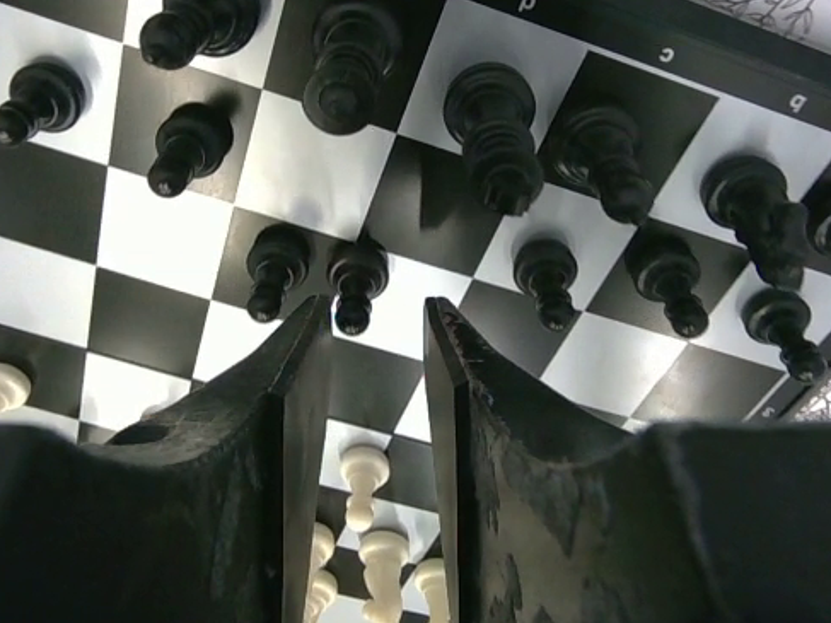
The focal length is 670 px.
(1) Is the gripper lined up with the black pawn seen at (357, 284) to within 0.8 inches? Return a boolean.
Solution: true
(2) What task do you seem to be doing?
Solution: Moving a chess piece
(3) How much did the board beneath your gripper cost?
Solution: I can't tell what the board cost from this photo.
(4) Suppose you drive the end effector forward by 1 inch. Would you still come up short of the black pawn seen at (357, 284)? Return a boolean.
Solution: false
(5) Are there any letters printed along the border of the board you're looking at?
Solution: Yes, there are letters printed along its dark border.
